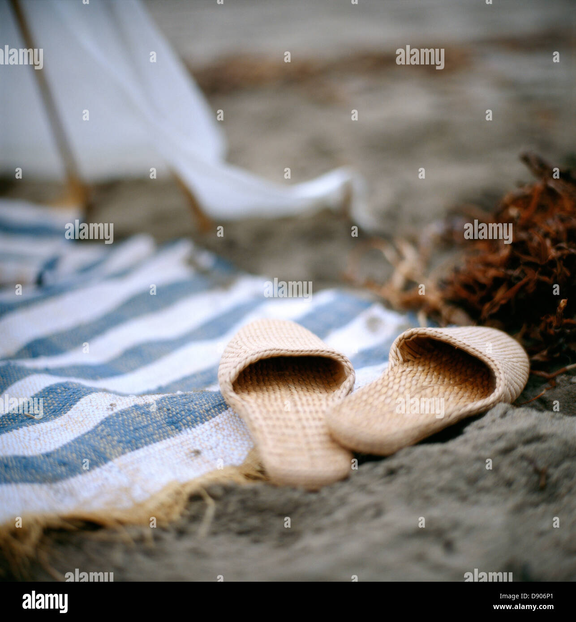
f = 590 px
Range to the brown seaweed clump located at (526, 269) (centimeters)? 77.1 cm.
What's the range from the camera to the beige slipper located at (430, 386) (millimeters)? 665 mm.
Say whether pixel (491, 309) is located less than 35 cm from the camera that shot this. Nope.
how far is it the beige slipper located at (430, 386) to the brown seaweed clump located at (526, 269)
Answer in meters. 0.233 m.
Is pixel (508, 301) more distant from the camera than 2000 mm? Nope.
